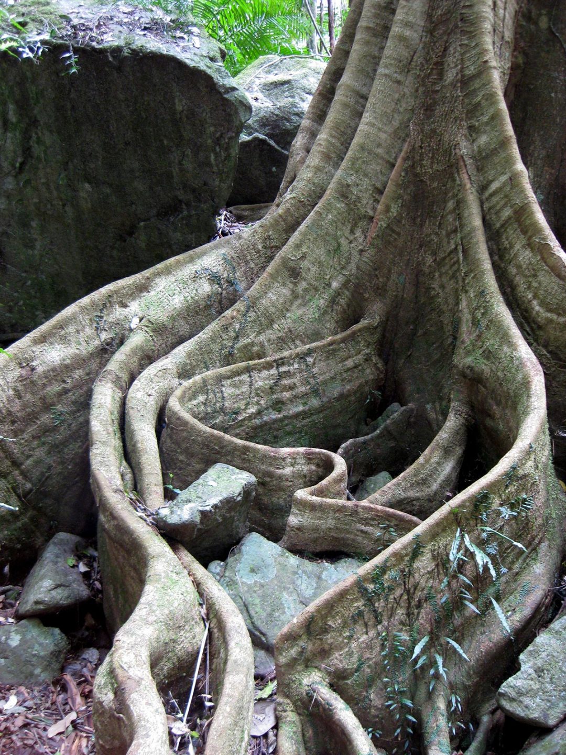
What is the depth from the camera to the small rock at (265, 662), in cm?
307.6
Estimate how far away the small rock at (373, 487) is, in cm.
434.8
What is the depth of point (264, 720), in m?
2.766
